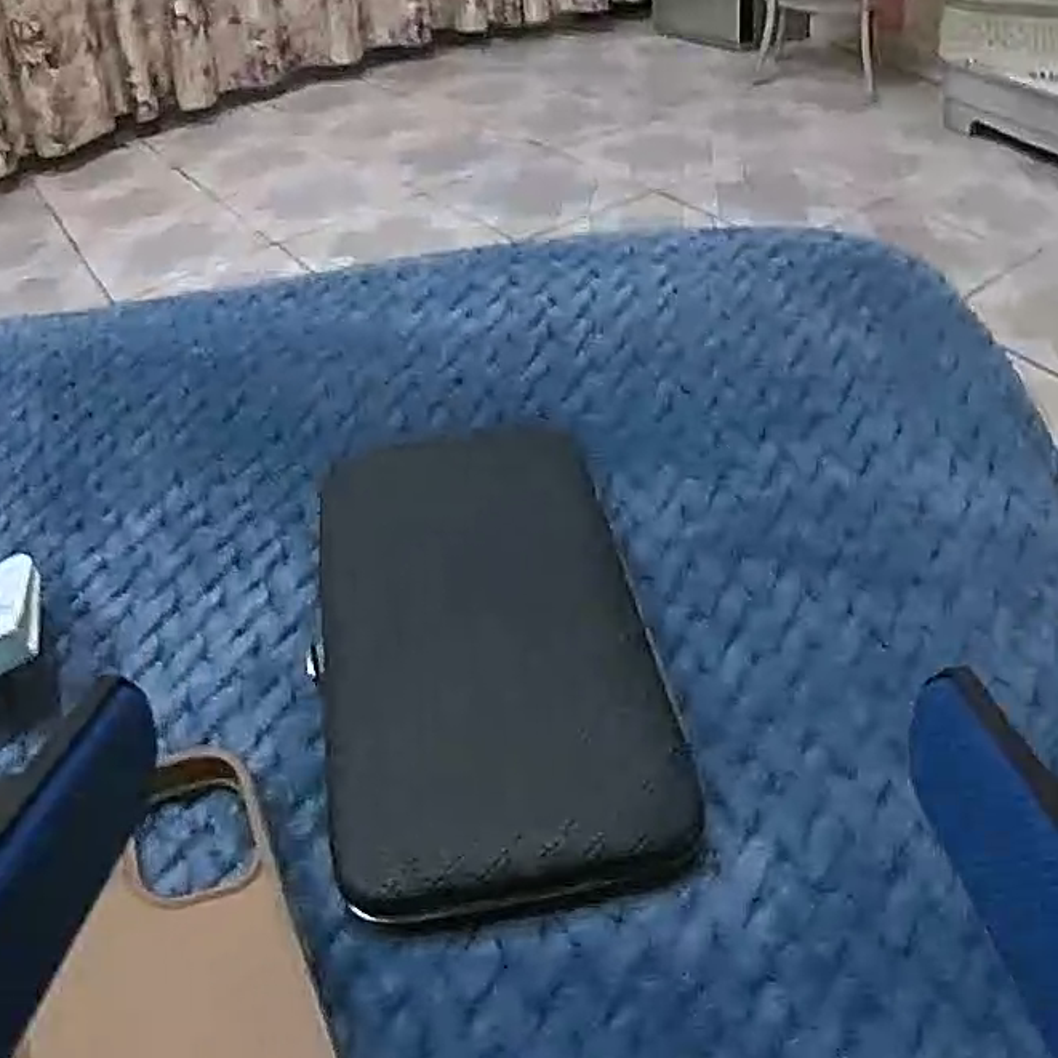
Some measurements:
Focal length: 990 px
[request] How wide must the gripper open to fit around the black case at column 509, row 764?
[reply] 7.9 cm.
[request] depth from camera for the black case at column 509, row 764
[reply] 20.7 cm.
